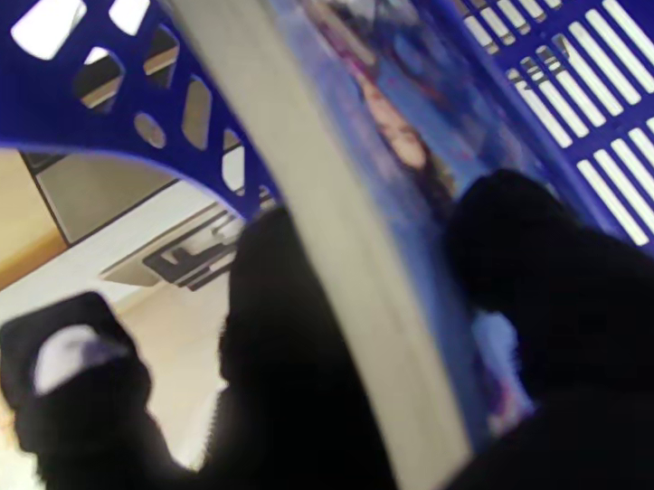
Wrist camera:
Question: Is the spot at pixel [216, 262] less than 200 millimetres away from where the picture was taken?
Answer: No.

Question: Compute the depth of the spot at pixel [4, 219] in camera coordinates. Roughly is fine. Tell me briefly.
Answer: The spot at pixel [4, 219] sits about 385 millimetres away.

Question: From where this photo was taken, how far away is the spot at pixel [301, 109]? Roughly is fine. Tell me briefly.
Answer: I'd estimate 67 millimetres.

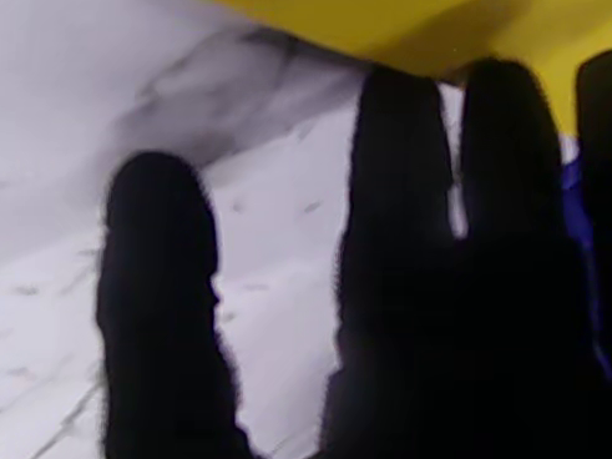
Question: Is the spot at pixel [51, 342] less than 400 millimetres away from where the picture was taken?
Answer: Yes.

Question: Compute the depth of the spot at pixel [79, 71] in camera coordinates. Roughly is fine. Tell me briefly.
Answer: The spot at pixel [79, 71] sits about 109 millimetres away.

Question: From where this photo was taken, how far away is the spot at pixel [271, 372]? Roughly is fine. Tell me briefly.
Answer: I'd estimate 251 millimetres.

